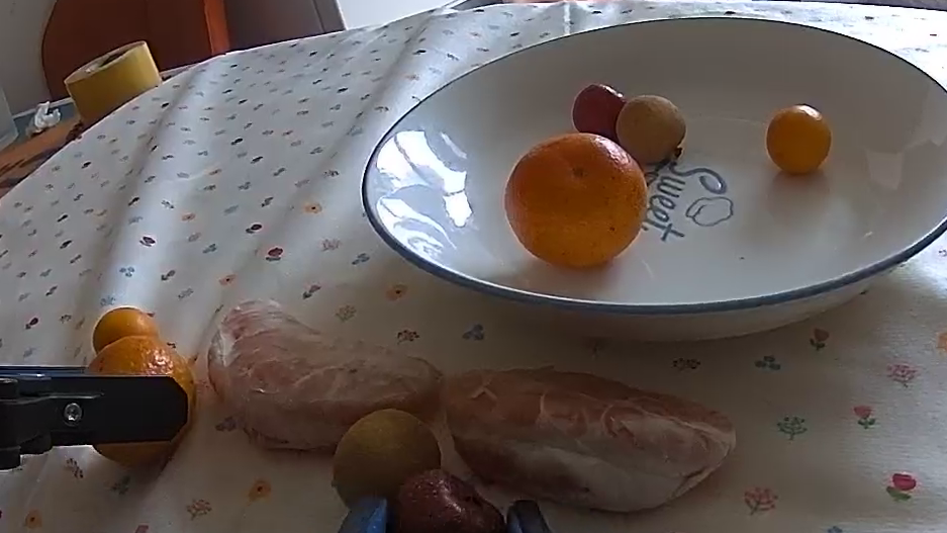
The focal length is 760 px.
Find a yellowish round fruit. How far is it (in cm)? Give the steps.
Location: (387, 452)
Opposite edges: (333, 484), (428, 426)
Size in the image = sqrt((428 - 333)^2 + (484 - 426)^2) = 111 px
Actual size ≈ 2.7 cm
Depth = focal length * actual size / size in the image = 760 * 2.7 / 111 = 18.5 cm
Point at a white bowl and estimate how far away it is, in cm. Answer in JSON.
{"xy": [832, 232], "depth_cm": 21.9}
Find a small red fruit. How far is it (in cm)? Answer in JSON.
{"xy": [449, 527], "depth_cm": 13.0}
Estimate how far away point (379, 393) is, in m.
0.202
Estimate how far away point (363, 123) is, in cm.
37.3
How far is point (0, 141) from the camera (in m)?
0.671
